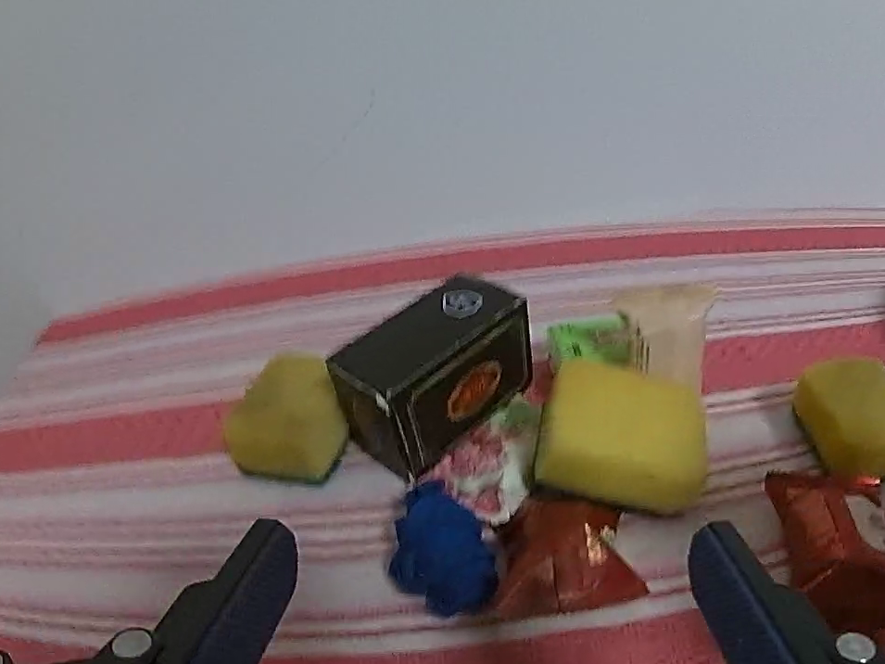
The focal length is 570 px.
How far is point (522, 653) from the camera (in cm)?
18.7
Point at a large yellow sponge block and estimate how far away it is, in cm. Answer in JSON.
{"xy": [620, 428], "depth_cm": 21.6}
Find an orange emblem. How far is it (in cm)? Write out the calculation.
Position in the image: (474, 391)
Edge pixels: (447, 417), (500, 364)
Span in the image = sqrt((500 - 447)^2 + (417 - 364)^2) = 75 px
Real span: about 3.4 cm
Distance from the camera = focal length * real span / span in the image = 570 * 3.4 / 75 = 25.8 cm
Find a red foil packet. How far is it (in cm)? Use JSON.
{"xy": [569, 563], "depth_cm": 18.8}
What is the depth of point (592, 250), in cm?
45.9
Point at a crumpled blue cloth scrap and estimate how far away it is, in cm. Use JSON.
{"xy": [444, 554], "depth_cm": 19.5}
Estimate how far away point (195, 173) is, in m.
0.412
